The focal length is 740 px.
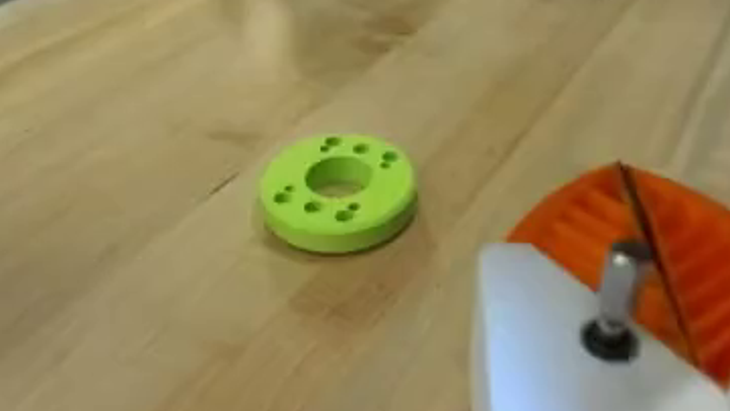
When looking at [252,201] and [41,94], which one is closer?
[252,201]

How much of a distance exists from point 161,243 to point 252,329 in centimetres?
8.3

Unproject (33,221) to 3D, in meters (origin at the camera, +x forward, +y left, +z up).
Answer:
(0.438, 0.184, -0.008)

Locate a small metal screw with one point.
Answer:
(613, 296)

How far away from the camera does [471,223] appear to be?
0.42 meters

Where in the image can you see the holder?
(694,397)

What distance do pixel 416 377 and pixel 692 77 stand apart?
13.48 inches

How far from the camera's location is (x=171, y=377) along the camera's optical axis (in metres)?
0.35

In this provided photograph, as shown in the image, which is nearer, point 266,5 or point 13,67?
point 13,67

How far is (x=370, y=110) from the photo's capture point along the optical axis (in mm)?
511

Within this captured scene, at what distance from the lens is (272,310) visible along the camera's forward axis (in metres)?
0.38

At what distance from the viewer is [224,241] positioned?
418 millimetres

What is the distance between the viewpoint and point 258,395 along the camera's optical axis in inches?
13.48

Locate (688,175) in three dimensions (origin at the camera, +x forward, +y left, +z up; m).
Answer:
(0.449, -0.205, 0.019)

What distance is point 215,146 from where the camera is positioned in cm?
48.6

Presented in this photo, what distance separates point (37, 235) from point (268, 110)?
0.537ft

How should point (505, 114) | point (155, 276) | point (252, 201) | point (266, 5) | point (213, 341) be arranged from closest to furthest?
point (213, 341)
point (155, 276)
point (252, 201)
point (505, 114)
point (266, 5)

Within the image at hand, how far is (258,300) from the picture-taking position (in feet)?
1.26

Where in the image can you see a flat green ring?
[339,191]
